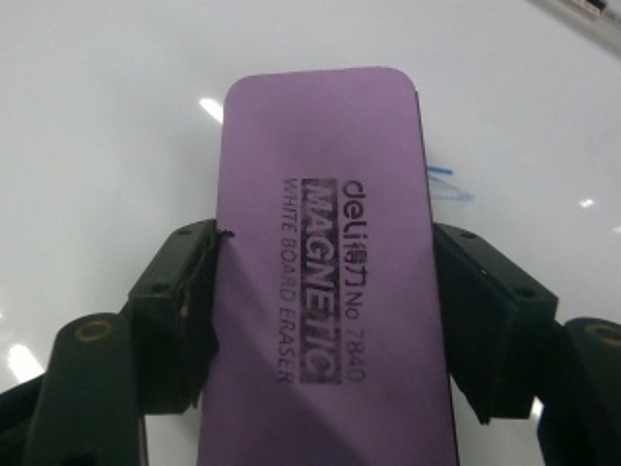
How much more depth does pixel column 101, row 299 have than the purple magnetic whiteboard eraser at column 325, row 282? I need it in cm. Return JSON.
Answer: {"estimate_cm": 4}
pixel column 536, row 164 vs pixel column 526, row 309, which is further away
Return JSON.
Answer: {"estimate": "pixel column 536, row 164"}
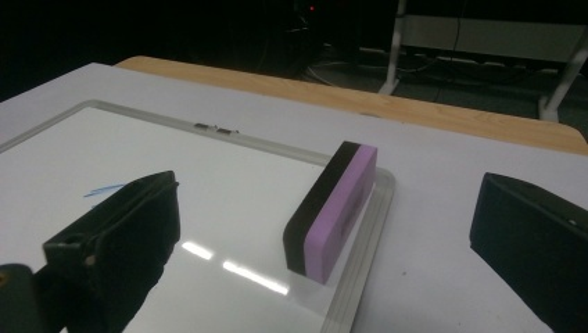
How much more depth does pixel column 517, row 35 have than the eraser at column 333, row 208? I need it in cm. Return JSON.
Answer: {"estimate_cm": 116}
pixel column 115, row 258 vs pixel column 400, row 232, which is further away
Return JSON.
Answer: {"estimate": "pixel column 400, row 232"}
